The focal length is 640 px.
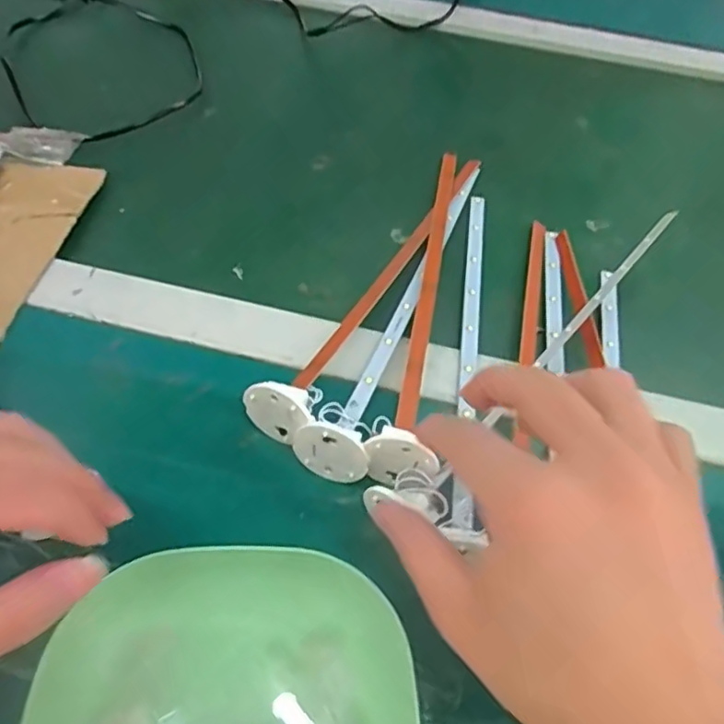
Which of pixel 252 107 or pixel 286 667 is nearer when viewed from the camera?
pixel 286 667

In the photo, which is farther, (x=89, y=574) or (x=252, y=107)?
(x=252, y=107)

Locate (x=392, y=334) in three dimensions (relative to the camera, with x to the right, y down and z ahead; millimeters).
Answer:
(18, -16, 371)

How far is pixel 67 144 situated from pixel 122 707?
386 mm

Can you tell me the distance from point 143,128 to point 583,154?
34.9cm

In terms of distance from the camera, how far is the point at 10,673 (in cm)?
26.0

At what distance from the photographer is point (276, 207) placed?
46.6 centimetres

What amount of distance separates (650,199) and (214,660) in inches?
17.17

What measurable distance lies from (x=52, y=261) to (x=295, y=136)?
211 mm

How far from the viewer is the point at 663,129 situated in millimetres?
539

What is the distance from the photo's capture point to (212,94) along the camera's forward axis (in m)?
0.529

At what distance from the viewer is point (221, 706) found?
0.256m

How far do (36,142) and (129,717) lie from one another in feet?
1.304

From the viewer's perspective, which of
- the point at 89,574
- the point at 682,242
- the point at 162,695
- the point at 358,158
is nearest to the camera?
the point at 89,574

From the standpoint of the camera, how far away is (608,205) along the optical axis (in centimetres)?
47.9

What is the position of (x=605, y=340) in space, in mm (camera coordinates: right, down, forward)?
(150, -13, 391)

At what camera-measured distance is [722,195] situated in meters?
0.494

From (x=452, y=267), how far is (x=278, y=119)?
0.210 meters

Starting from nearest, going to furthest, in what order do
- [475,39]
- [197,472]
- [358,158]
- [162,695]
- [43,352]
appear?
[162,695], [197,472], [43,352], [358,158], [475,39]

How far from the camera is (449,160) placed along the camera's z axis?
50.0 cm

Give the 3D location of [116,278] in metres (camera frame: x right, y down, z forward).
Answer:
(-0.153, -0.052, 0.395)

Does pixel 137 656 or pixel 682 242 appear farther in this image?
pixel 682 242

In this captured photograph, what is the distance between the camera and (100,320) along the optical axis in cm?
37.1
